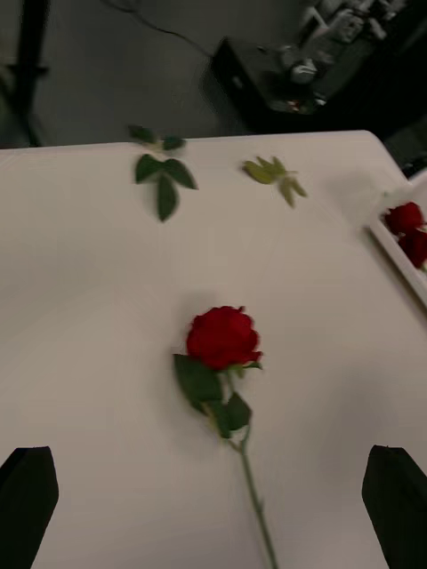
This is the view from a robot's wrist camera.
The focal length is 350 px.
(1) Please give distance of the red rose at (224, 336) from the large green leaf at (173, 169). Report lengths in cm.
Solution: ~27cm
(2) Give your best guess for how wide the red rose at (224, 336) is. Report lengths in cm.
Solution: Something like 7cm.
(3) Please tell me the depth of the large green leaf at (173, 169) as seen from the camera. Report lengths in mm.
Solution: Somewhere near 495mm.
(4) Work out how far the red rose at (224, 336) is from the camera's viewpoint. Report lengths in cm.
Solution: I'd say 35cm.
